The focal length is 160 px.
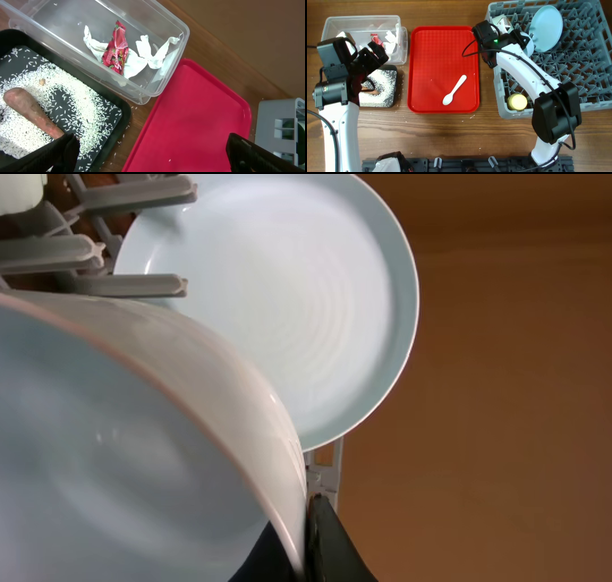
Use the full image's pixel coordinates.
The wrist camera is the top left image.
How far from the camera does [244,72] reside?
53.3cm

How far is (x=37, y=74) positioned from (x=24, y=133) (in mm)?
111

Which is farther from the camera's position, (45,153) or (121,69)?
(121,69)

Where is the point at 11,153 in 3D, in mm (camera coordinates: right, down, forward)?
(-236, 112, 257)

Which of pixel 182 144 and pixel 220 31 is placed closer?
pixel 182 144

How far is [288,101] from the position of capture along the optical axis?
451 mm

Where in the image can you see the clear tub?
(174, 28)

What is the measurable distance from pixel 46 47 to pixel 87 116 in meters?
0.160

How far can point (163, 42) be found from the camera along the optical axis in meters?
0.409

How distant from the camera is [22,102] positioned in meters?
0.259

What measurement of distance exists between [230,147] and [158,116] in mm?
287

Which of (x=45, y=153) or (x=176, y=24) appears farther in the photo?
(x=176, y=24)

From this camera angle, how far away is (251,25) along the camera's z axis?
438 mm

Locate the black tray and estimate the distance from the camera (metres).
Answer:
[114, 112], 0.335 metres

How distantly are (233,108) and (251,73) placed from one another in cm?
17.4

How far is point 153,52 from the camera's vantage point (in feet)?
1.301

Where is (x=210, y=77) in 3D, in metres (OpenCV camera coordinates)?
(0.169, -0.027, 0.453)

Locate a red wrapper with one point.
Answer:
[116, 48]

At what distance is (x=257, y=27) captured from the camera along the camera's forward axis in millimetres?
436

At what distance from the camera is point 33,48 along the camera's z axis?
30.3 centimetres
